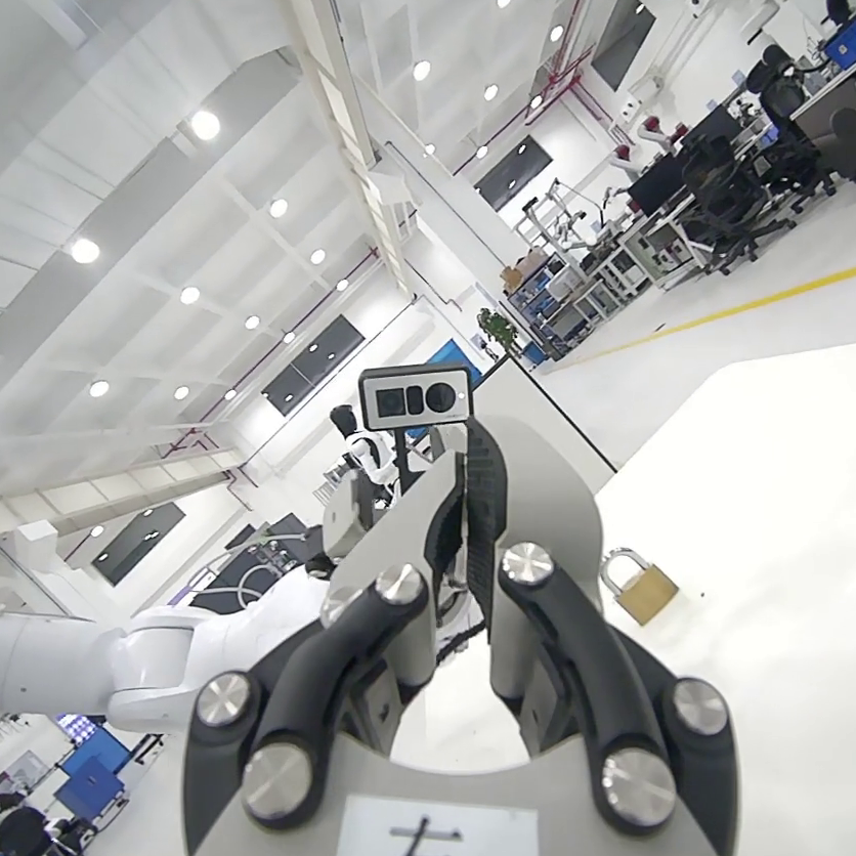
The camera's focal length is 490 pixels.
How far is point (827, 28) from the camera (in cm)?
289.5
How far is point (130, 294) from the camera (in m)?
4.331
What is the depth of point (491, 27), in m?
4.962
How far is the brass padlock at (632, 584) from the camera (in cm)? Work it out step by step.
Physical span ≈ 4.0 cm
Edge pixels: (617, 600), (651, 564)
Span in pixels = √((651 - 617)² + (600 - 564)²) = 50 px
Depth = focal length × physical span / span in pixels = 490 × 4.0 / 50 = 39.2 cm
